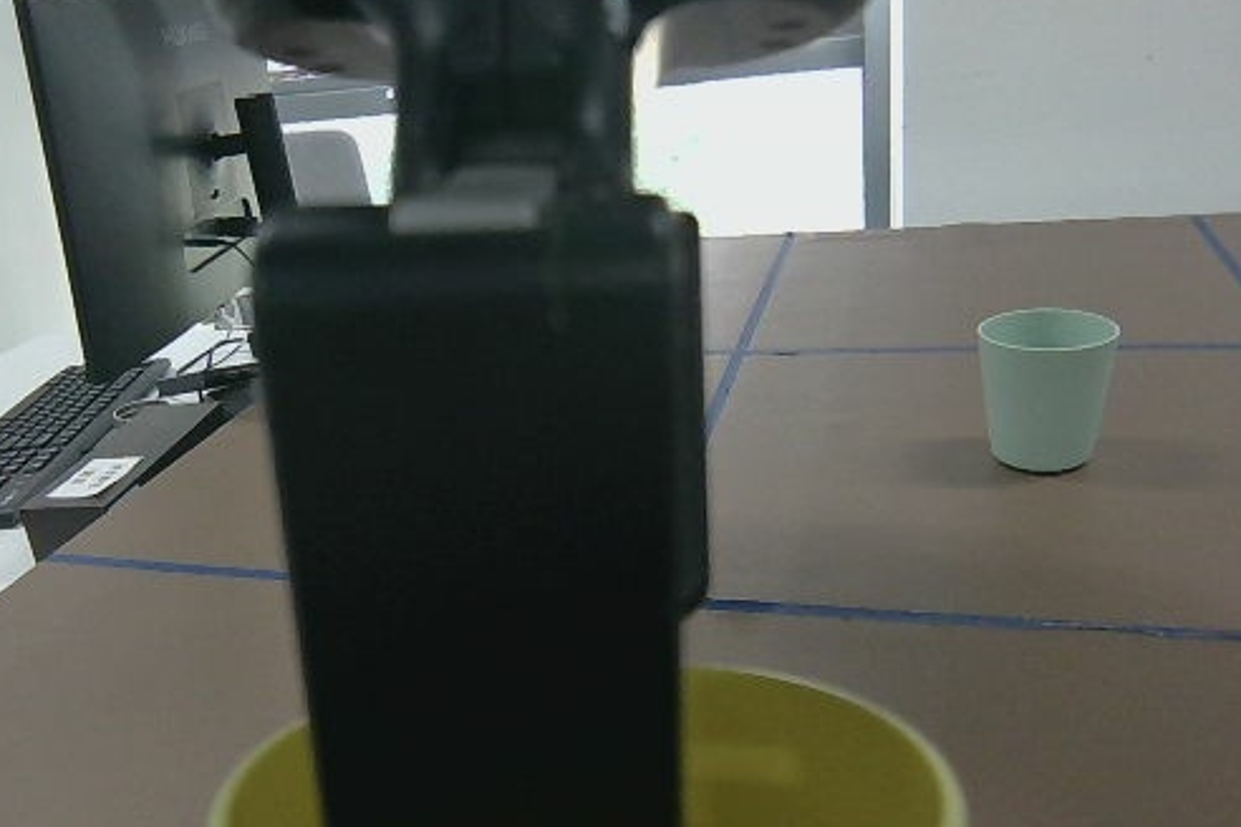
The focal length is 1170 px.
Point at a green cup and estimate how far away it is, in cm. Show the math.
Location: (1042, 359)
Edge pixels: (1048, 308), (1048, 472)
Span in pixels = 472 − 308 = 164 px
Physical span ≈ 10.4 cm
Depth = focal length × physical span ÷ span in pixels = 1170 × 10.4 ÷ 164 = 74.2 cm
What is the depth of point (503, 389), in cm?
9.6
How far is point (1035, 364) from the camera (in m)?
0.69
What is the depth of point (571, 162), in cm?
10.0
